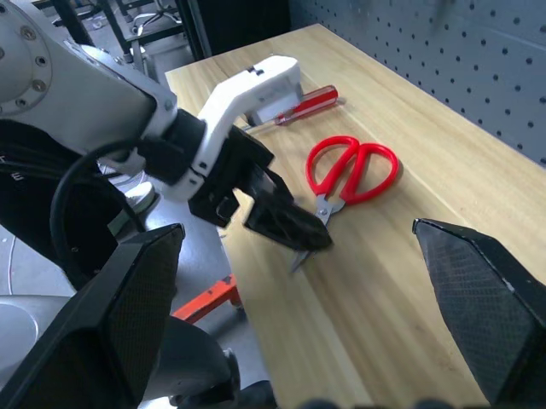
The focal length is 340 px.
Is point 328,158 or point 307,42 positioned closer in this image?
point 328,158

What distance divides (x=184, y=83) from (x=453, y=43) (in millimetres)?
392

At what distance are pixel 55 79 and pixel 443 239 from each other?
7.23 inches

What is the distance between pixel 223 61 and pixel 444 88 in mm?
365

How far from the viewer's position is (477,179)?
31.2 centimetres

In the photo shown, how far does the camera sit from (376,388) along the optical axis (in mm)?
211

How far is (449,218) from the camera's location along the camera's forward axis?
0.945ft

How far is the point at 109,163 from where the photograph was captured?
0.197 m

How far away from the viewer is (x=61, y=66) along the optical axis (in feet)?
0.537

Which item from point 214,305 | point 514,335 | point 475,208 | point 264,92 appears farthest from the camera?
point 214,305

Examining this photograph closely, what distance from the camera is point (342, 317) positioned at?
24.8cm

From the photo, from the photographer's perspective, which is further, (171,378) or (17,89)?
(171,378)

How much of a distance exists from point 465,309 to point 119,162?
0.184m

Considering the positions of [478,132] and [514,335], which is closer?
[514,335]

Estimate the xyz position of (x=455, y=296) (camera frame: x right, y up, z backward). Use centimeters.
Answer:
(4.6, -2.3, -8.3)

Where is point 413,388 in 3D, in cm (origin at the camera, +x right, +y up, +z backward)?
(9.0, -11.5, -20.7)

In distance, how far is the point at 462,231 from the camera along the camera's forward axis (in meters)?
0.084

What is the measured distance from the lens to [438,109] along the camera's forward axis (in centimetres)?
38.9

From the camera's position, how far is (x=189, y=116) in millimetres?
203

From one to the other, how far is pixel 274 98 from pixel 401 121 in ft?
0.778

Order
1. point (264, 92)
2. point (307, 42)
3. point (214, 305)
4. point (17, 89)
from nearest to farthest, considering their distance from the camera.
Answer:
1. point (17, 89)
2. point (264, 92)
3. point (307, 42)
4. point (214, 305)

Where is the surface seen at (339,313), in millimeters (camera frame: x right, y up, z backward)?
(53, -81, -250)

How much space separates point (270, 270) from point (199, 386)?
285 mm
